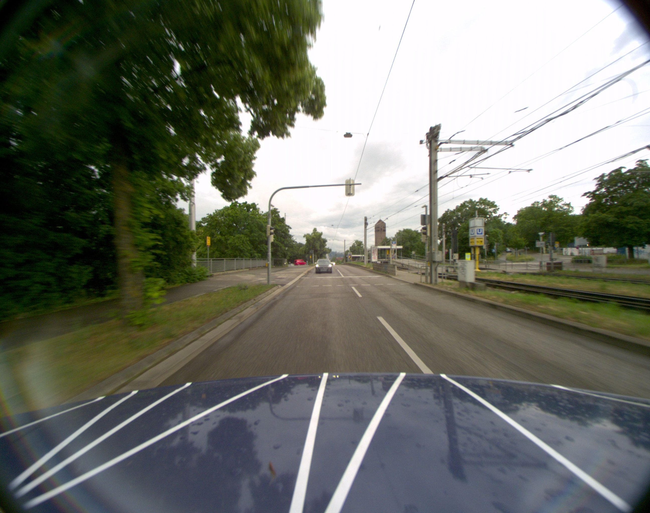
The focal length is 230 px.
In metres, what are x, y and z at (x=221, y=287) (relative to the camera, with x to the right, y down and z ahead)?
(-5.70, 1.53, 12.41)

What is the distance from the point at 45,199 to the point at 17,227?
3.76 ft

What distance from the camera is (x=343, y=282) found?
47.6 ft

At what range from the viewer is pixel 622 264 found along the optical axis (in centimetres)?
2357

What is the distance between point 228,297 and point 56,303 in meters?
4.78

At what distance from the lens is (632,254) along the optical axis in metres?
27.8

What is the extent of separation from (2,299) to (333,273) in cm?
1824

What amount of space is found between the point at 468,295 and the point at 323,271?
1554cm

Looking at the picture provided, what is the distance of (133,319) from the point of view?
4.31m

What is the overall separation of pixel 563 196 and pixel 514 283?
92.5 meters

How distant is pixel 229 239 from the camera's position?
39208 mm

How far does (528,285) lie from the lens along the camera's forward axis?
1223 cm

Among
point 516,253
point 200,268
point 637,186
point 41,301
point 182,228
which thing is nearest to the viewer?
point 41,301

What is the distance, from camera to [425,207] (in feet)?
41.0

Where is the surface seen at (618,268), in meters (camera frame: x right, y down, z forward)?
(28.06, 0.91, 21.93)

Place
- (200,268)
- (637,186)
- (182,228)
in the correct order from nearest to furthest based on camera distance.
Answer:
(182,228) → (200,268) → (637,186)

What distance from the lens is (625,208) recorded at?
1032 inches

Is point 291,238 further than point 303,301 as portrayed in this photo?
Yes

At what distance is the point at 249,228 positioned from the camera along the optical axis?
34.2 m

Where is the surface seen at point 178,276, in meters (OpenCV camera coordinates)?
(-8.70, 1.02, 13.41)

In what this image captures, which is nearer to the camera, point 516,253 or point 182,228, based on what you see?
point 182,228

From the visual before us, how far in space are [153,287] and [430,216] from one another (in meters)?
11.6

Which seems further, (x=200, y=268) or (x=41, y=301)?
(x=200, y=268)
